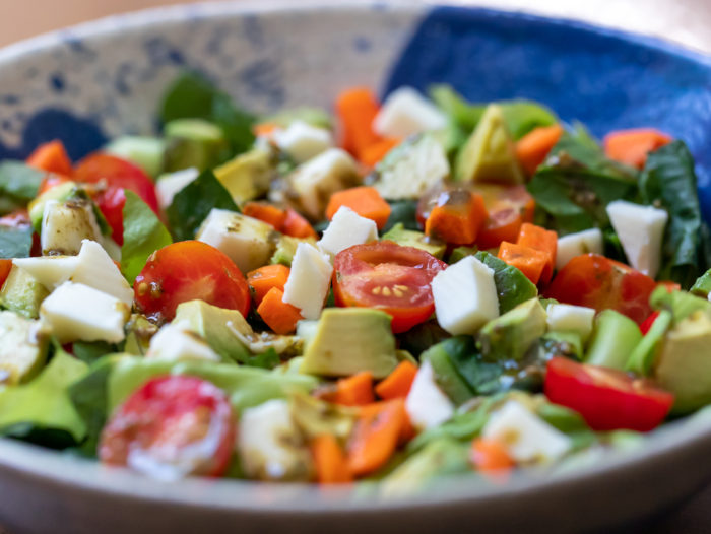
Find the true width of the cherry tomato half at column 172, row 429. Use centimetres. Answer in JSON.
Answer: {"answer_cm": 2.7}
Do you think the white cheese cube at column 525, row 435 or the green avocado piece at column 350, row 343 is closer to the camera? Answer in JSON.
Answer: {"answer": "white cheese cube"}
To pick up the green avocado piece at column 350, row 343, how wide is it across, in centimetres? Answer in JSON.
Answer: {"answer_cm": 1.5}
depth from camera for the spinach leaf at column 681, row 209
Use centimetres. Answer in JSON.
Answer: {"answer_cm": 33.2}
